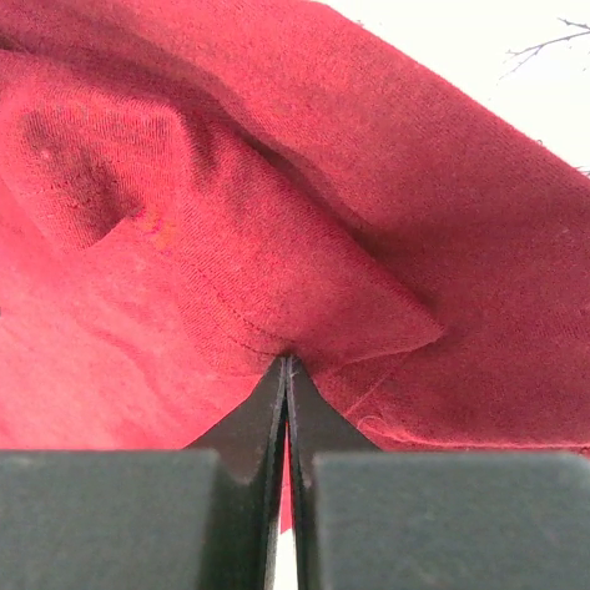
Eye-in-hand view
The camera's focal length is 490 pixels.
You're trying to reach the maroon cloth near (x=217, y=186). Move left or right?
left
Tell me the distance from the viewpoint to the maroon cloth. (in mm) Just the number.
123
